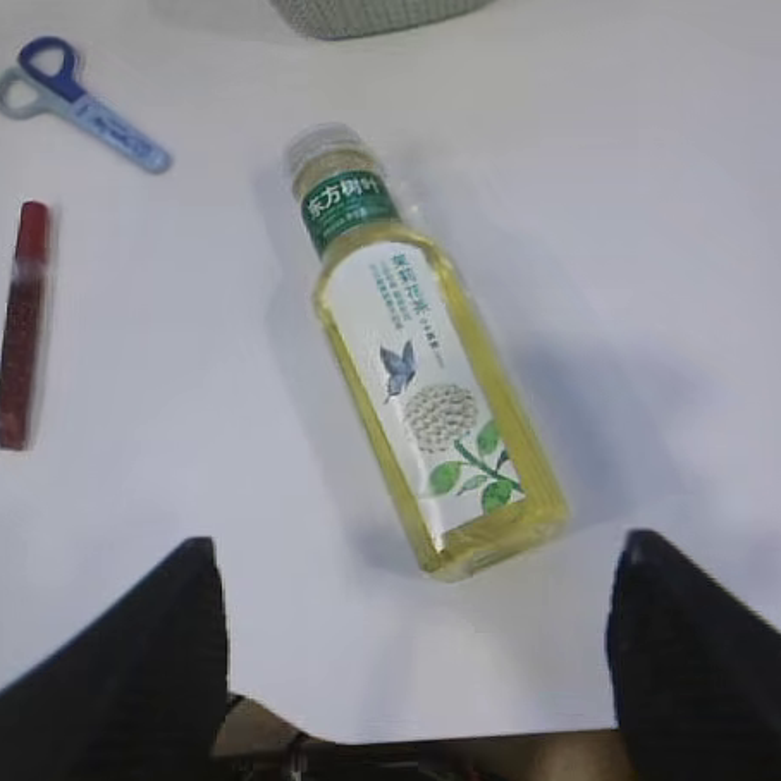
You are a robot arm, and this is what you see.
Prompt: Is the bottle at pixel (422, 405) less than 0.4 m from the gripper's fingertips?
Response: Yes.

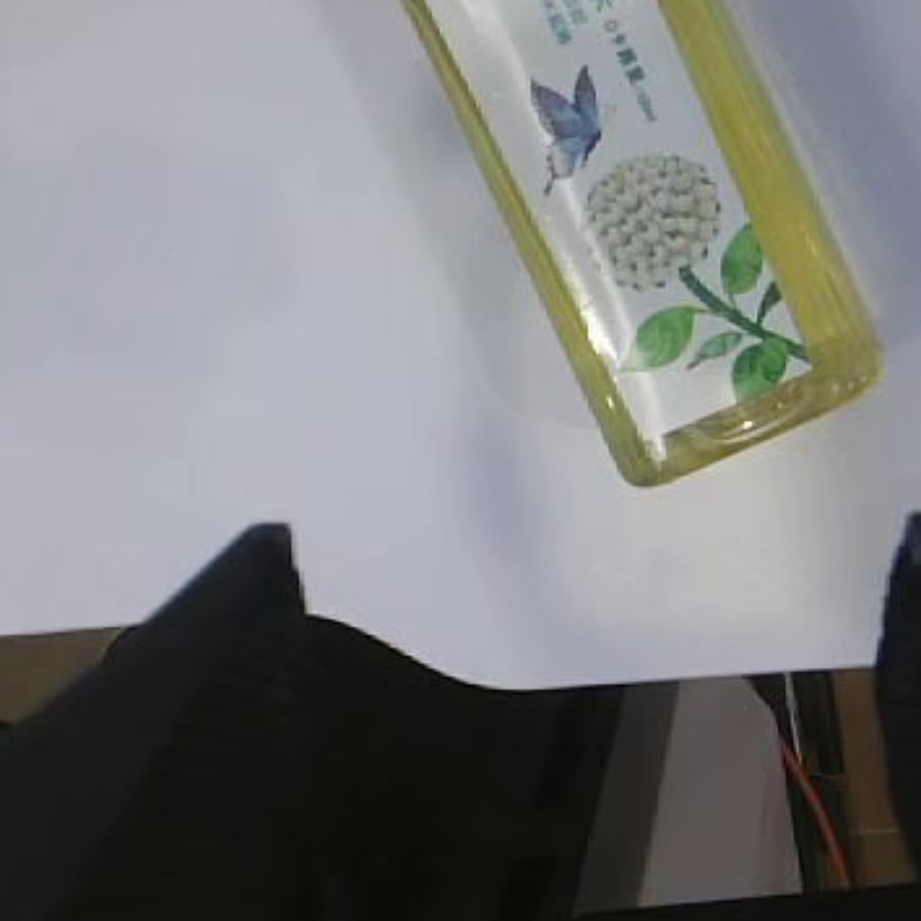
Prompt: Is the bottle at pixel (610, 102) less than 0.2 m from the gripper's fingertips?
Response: Yes.

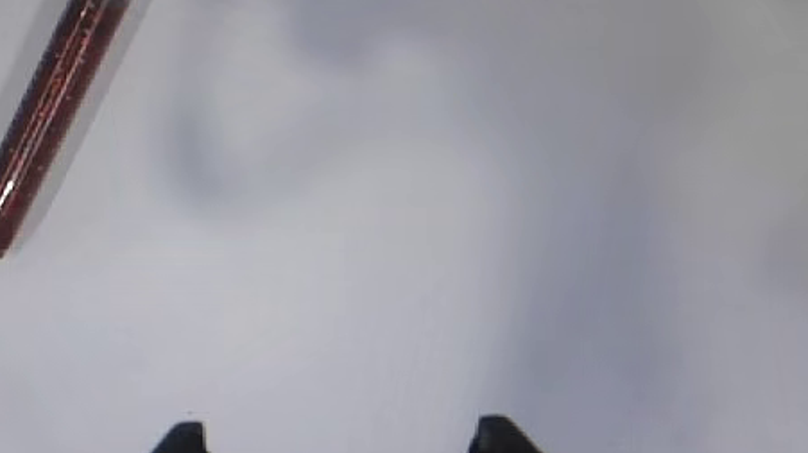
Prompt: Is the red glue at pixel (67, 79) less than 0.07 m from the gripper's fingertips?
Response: No.

